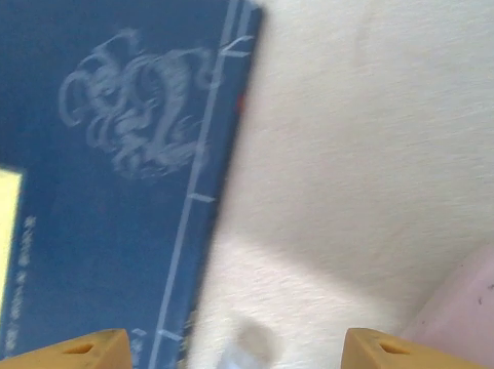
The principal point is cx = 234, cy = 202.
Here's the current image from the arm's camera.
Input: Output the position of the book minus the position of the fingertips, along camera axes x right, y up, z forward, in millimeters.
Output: [-55, 49, 62]
